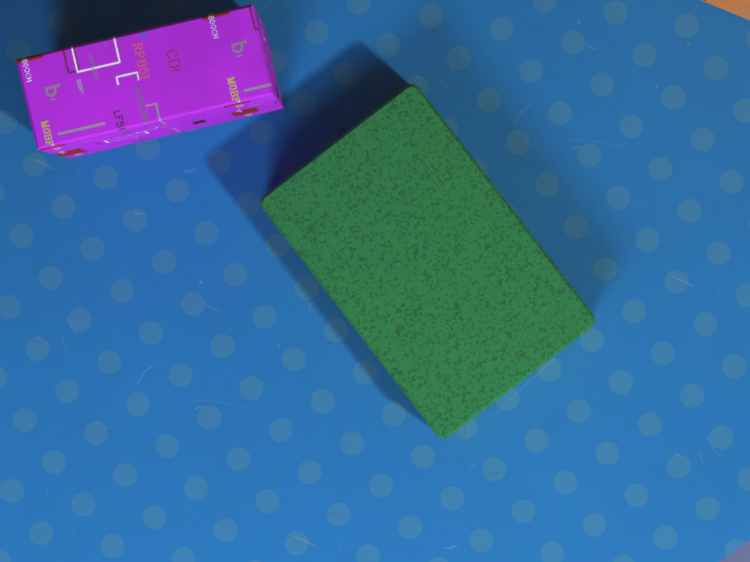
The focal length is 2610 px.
1. how far away is the box at (150, 83) from the camera in this shot
A rough figure will do. Tell me briefly.
Maybe 83 centimetres.
2. Is the sponge at (427, 261) out past 200 centimetres from the camera? Yes or no?
No
3. Let me check the distance from the box at (150, 83) to the spot at pixel (534, 467). A rough figure will do. Tell me briefly.
It comes to 20 centimetres.
4. From where this photo was taken, how far away is the spot at pixel (106, 516)? A rough figure will do. Tell me briefly.
Estimated at 93 centimetres.
5. From this vantage point, how far off is the spot at pixel (482, 215)? A rough figure will do. Tell me briefly.
I'd estimate 90 centimetres.
6. Guess how far the spot at pixel (451, 45) is from the lens. A rough figure will do. Tell me briefly.
The camera is 92 centimetres from the spot at pixel (451, 45).
7. The spot at pixel (729, 97) is how far from the camera? A rough figure will do. Tell me briefly.
The depth is 92 centimetres.
